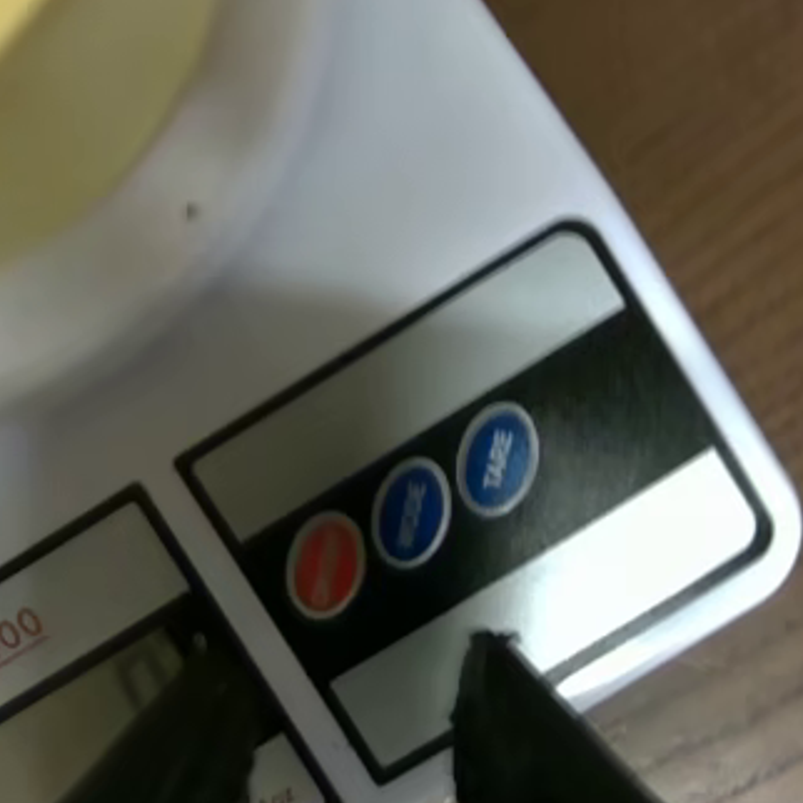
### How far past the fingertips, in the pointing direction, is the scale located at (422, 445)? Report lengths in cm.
3.0

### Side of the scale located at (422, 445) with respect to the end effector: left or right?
right

